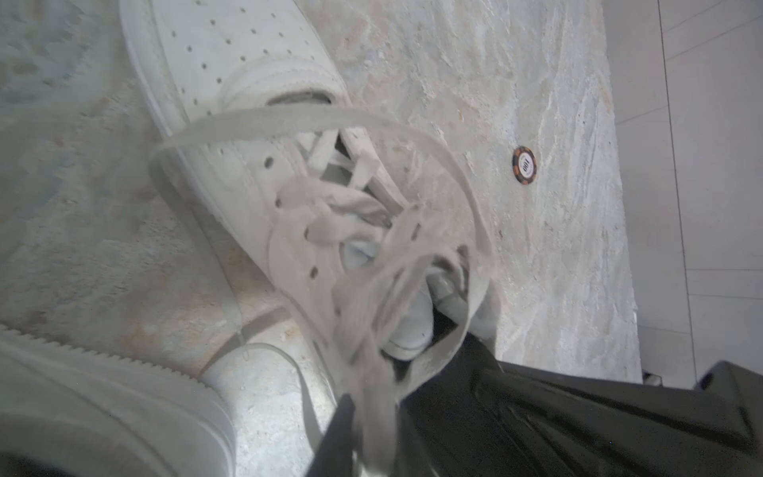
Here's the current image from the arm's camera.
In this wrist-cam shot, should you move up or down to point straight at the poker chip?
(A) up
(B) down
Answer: (A) up
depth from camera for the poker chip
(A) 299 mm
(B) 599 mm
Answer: (A) 299 mm
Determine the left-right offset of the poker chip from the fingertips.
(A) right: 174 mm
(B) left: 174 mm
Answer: (A) right: 174 mm
